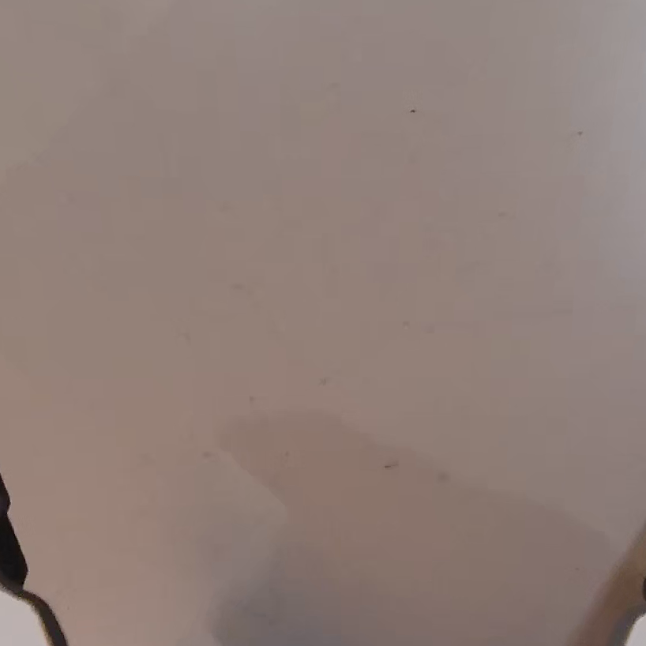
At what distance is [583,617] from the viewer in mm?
124

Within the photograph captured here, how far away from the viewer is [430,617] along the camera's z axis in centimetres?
13.2

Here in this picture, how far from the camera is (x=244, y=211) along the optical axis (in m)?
0.20

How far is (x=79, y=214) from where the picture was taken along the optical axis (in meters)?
0.22

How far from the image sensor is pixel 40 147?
0.24m
